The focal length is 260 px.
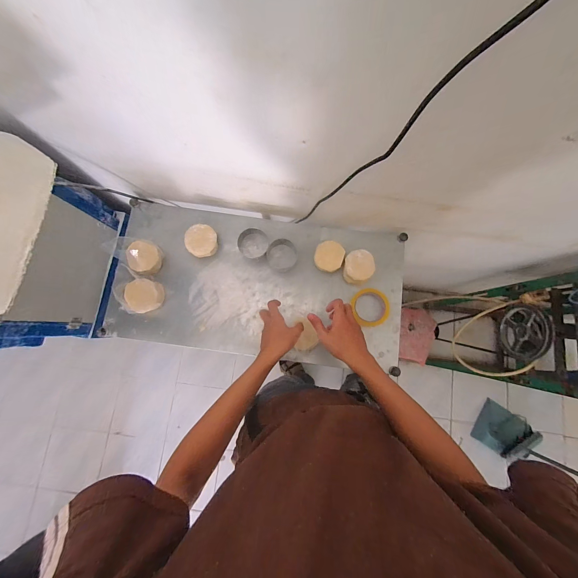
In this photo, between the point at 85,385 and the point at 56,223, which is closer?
the point at 56,223

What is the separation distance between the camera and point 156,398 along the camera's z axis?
1.37 metres

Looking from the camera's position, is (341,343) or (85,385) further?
(85,385)

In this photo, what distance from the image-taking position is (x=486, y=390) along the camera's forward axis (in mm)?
1409

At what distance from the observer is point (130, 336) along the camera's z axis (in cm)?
67.6

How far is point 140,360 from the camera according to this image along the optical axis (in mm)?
1366

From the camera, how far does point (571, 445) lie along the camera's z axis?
52.84 inches

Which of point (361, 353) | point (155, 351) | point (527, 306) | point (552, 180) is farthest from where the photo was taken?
point (155, 351)

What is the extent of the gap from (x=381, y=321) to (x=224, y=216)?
517mm

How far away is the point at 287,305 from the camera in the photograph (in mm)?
703

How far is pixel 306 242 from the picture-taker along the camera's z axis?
2.418 feet

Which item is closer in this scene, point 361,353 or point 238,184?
point 361,353

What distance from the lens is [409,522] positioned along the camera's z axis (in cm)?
25.1

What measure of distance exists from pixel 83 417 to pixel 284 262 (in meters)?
1.63

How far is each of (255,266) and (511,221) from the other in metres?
0.75

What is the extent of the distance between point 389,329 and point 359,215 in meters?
0.33

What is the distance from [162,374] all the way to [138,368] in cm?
12.7

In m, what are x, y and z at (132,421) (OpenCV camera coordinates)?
(-0.813, 0.691, 1.331)

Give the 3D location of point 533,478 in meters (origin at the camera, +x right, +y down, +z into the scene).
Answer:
(0.270, 0.210, 0.283)

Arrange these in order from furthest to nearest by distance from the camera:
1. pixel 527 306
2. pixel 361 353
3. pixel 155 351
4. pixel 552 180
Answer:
pixel 155 351 → pixel 527 306 → pixel 552 180 → pixel 361 353

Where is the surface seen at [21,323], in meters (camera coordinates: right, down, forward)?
(-0.587, 0.075, 0.562)

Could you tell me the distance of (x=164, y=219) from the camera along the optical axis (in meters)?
0.73

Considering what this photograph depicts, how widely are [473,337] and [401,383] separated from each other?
523 millimetres
